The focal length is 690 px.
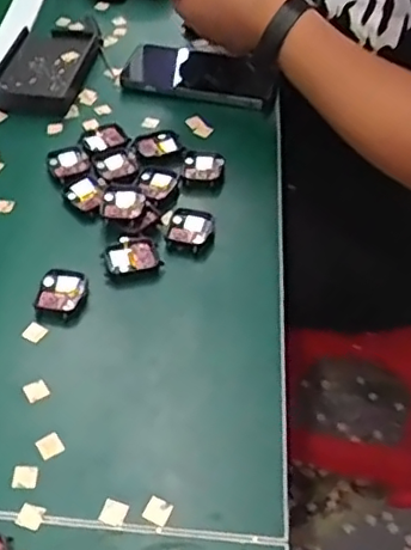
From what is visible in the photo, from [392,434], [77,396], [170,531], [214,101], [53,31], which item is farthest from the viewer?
[392,434]

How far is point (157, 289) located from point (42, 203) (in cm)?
14.6

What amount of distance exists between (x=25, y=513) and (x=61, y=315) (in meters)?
0.160

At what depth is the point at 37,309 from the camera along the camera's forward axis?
0.533 m

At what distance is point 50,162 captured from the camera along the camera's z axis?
0.656 meters

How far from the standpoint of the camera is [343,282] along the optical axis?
0.932 meters

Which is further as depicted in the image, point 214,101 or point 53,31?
point 53,31

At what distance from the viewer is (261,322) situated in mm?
562

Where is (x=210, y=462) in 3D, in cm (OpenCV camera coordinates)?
(0.3, 12.6, 46.9)

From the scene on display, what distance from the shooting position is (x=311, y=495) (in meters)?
1.244

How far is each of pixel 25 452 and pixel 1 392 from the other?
5.4 centimetres

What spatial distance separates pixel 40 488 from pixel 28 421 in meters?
0.052

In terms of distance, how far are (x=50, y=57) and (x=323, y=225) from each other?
0.383 meters

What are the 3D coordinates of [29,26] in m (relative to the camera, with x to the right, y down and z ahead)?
(-0.207, -0.291, 0.806)

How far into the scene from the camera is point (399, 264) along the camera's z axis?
2.906 feet

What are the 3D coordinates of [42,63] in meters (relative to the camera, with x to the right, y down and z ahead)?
(-0.179, -0.232, 0.754)

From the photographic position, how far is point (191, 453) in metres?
0.470

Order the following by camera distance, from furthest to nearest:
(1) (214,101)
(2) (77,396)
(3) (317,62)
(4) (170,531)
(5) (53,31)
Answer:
(5) (53,31), (1) (214,101), (3) (317,62), (2) (77,396), (4) (170,531)

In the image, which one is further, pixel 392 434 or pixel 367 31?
pixel 392 434

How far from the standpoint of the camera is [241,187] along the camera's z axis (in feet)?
2.122

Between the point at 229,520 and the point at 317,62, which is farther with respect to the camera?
the point at 317,62

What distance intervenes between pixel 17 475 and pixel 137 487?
8.1 cm

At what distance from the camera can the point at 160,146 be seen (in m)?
0.676
